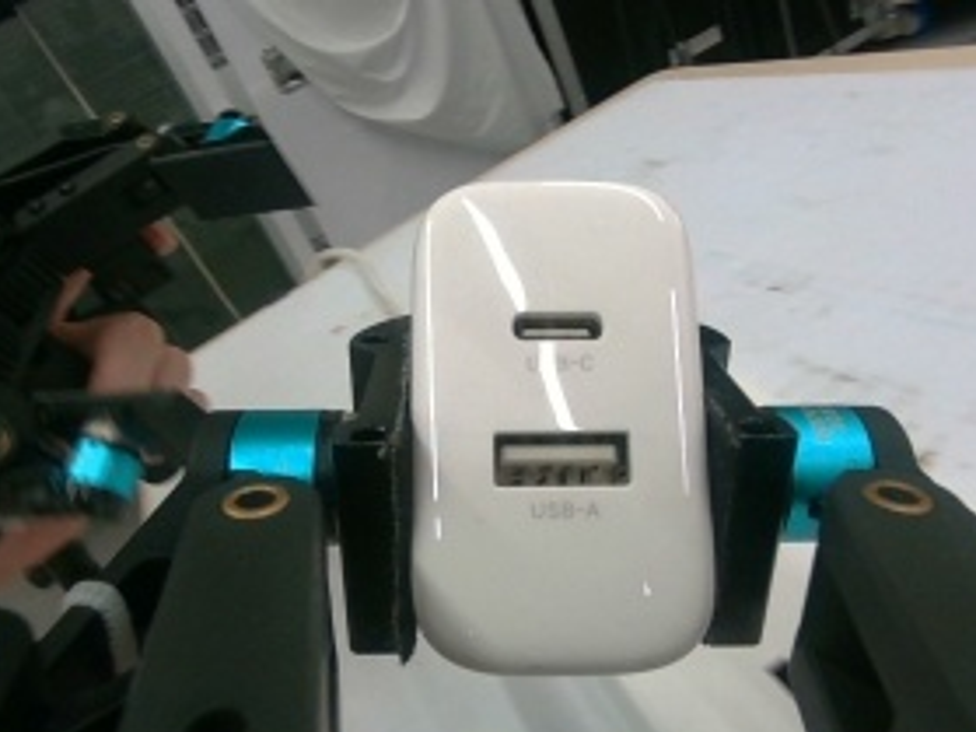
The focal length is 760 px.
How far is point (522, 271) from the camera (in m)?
0.10
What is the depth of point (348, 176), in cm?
176.7
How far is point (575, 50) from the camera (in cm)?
182.4
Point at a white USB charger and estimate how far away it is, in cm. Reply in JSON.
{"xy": [554, 436], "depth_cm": 9.2}
